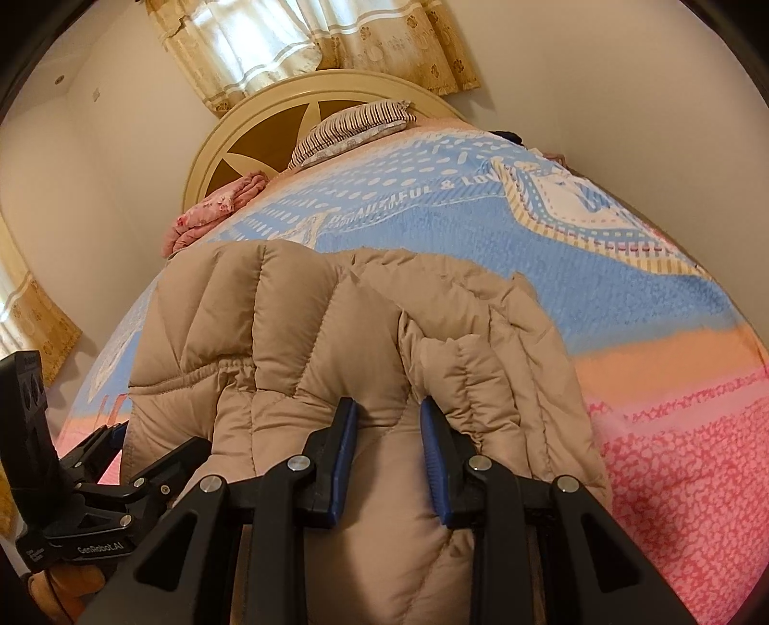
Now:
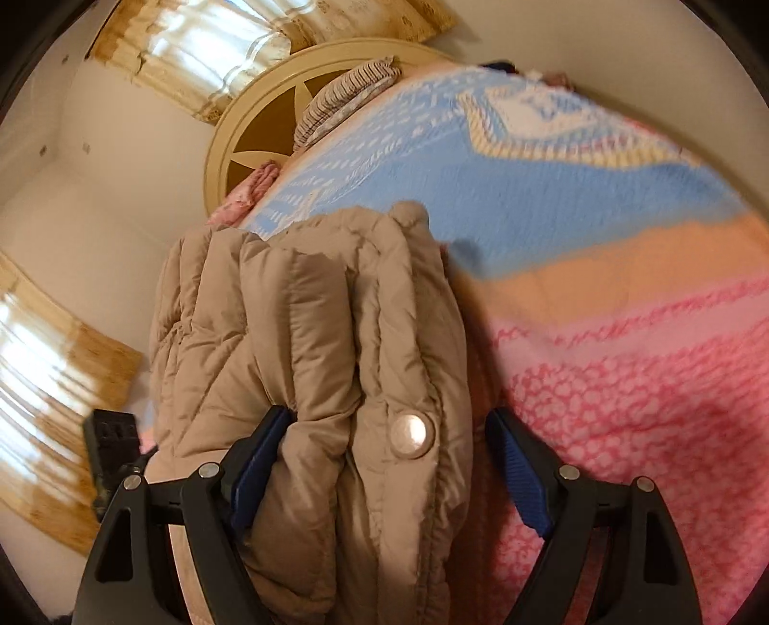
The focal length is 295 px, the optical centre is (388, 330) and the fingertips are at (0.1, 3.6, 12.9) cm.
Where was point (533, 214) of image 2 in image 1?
[587, 300]
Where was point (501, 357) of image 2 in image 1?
[596, 427]
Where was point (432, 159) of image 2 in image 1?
[473, 219]
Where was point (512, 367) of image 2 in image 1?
[604, 436]
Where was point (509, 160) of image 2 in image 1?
[556, 242]
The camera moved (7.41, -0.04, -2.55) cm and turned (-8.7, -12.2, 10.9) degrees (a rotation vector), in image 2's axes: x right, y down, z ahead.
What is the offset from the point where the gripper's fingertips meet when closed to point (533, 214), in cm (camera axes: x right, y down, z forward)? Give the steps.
Same point in image 1: (587, 300)
Lens distortion: too large to triangulate
Depth ≈ 15.7 cm
Right of the camera ≈ 9.0 cm
Down from the camera ≈ -7.2 cm
From the fingertips = (right, down, depth) − fingertips = (9.0, -7.2, 15.7) − (0.1, 3.6, 12.9) = (8.9, -10.8, 2.8) cm
Between the fingers? no
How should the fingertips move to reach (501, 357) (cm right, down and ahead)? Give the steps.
Same point in image 1: (596, 427)
Lens distortion: too large to triangulate
Depth ≈ 11.7 cm
Right of the camera ≈ 4.7 cm
Down from the camera ≈ 1.1 cm
From the fingertips = (right, down, depth) − fingertips = (4.7, 1.1, 11.7) − (0.1, 3.6, 12.9) = (4.6, -2.5, -1.2) cm
Between the fingers? no
